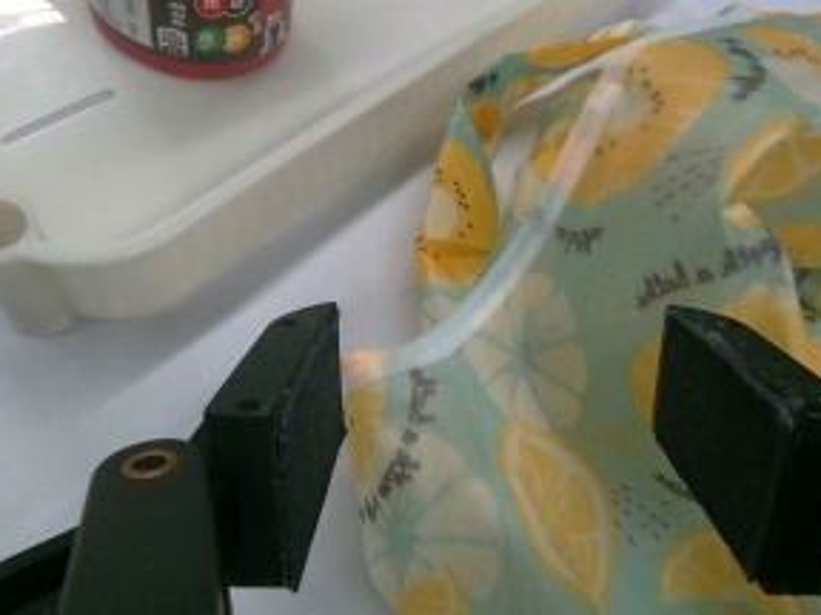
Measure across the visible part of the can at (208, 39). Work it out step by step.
Actual span ~ 5.3 cm
Edges: (112, 39), (283, 39)
Apparent span = 283 - 112 = 171 px
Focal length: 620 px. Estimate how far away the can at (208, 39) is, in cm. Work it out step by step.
Distance = focal length * actual span / apparent span = 620 * 5.3 / 171 = 19.2 cm
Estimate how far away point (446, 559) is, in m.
0.126
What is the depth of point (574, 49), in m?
0.201
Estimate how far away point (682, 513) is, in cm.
14.9
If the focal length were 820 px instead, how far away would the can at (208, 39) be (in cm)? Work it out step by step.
Distance = focal length * actual span / apparent span = 820 * 5.3 / 171 = 25.4 cm
